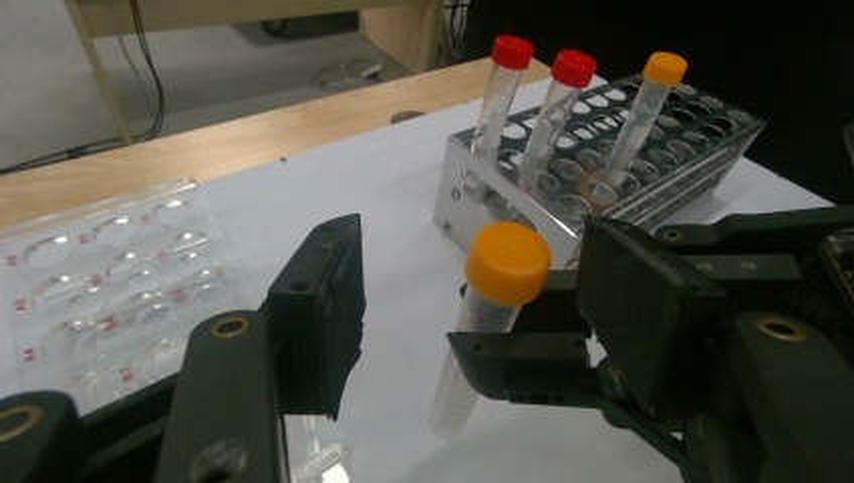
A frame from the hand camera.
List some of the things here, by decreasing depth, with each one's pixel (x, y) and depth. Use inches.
1. metal test tube rack: [697, 135]; 12.2 in
2. red-capped test tube: [510, 55]; 8.9 in
3. red-capped test tube: [573, 71]; 8.7 in
4. clear plastic well plate: [103, 300]; 6.5 in
5. red-capped test tube: [508, 264]; 4.4 in

